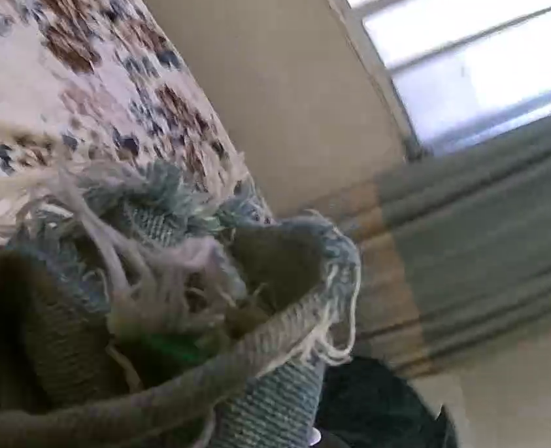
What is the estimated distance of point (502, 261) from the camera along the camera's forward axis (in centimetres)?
142.4

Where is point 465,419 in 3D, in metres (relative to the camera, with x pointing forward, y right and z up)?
(1.310, 0.785, -0.719)

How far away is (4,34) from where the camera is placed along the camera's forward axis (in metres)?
0.488

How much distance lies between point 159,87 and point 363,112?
2.432ft

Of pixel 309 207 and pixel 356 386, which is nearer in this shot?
pixel 356 386

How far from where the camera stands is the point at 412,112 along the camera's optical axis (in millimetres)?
1494

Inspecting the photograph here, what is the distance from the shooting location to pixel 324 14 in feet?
4.046

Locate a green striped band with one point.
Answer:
(542, 202)

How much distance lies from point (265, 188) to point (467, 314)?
38.96 inches

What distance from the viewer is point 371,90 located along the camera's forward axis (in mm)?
1323

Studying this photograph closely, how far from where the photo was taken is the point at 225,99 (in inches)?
54.63

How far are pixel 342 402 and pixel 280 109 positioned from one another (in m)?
0.976

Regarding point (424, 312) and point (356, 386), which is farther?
point (424, 312)

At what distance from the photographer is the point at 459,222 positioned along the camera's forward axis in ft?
4.606

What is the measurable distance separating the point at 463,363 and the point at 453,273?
17.02 inches

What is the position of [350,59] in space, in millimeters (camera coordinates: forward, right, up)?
(1289, 278, 561)

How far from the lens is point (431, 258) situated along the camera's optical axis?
1.468 m

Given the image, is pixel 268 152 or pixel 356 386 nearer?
pixel 356 386
